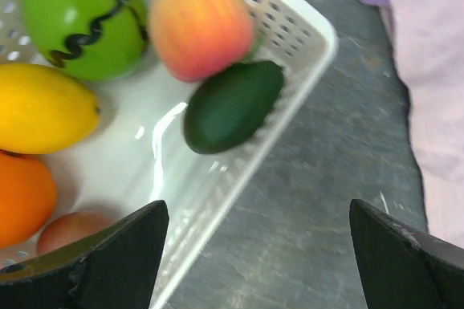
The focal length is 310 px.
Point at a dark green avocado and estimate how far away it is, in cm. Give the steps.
Location: (233, 107)
Edges: (189, 147), (274, 62)
Size in pixels = sqrt((274 - 189)**2 + (147 - 62)**2) = 120 px
Actual size ~ 9.8 cm
Depth = focal length * actual size / size in pixels = 310 * 9.8 / 120 = 25.3 cm
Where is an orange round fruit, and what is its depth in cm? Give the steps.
Location: (24, 195)
Edges: (28, 156), (28, 237)
Size in pixels = 237 - 156 = 81 px
Actual size ~ 6.2 cm
Depth = focal length * actual size / size in pixels = 310 * 6.2 / 81 = 23.7 cm
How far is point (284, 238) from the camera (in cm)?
31.2
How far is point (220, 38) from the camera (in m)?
0.211
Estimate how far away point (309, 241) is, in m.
0.316
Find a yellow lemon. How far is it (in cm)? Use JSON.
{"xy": [44, 107], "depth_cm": 21.5}
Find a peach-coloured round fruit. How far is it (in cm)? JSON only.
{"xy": [201, 22], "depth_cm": 20.3}
